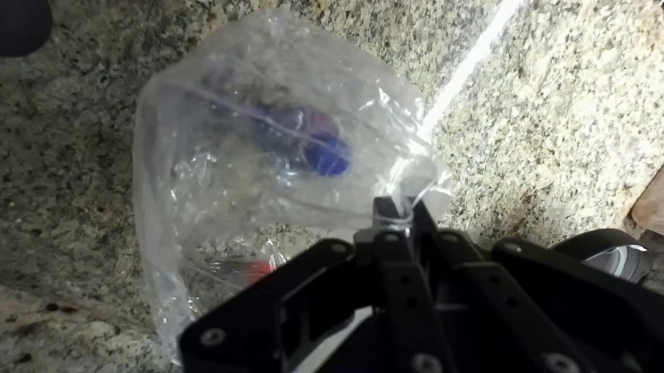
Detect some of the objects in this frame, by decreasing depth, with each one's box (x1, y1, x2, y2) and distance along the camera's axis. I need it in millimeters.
black round object: [551, 228, 653, 283]; 477 mm
black round object: [0, 0, 53, 57]; 310 mm

